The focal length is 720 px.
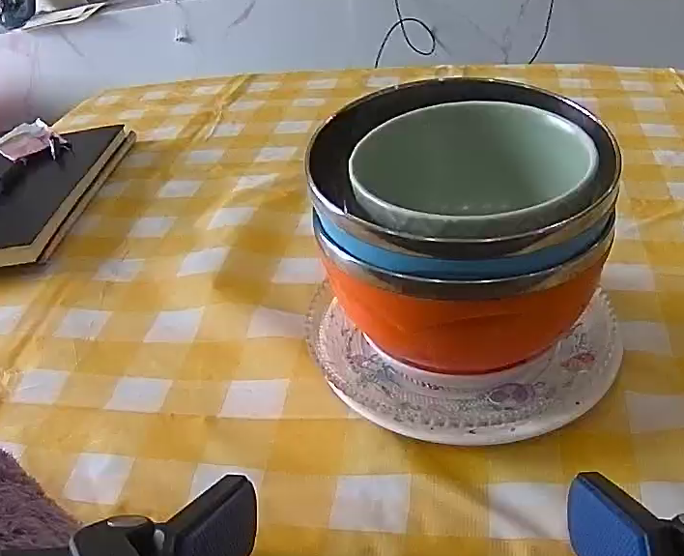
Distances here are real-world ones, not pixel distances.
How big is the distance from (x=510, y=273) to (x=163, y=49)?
170.7cm

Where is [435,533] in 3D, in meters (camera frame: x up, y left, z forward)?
(-0.097, -0.035, 0.262)

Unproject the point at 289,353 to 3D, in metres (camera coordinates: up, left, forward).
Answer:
(-0.037, 0.026, 0.357)

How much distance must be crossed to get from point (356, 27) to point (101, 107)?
3.489 ft

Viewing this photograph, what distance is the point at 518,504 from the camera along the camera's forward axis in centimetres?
26.8

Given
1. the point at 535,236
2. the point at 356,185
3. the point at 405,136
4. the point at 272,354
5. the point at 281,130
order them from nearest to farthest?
1. the point at 535,236
2. the point at 356,185
3. the point at 405,136
4. the point at 272,354
5. the point at 281,130

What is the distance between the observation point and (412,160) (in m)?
0.302

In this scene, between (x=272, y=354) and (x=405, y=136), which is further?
(x=272, y=354)

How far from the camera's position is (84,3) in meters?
1.873

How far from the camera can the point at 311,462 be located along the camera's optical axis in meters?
0.298

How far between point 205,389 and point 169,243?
0.153 meters

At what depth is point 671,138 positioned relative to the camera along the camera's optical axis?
1.740ft

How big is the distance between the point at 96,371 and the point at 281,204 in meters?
0.185

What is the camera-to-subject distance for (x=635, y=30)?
1.554 metres

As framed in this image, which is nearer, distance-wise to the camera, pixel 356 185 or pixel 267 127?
pixel 356 185

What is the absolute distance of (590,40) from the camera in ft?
5.209

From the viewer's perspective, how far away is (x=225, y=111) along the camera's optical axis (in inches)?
26.06

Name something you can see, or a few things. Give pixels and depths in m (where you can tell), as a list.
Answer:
- floral glass plate (467, 392)
- dark metal-rimmed bowl (464, 174): 0.304 m
- blue bowl (457, 267): 0.247 m
- orange bowl (467, 314): 0.258 m
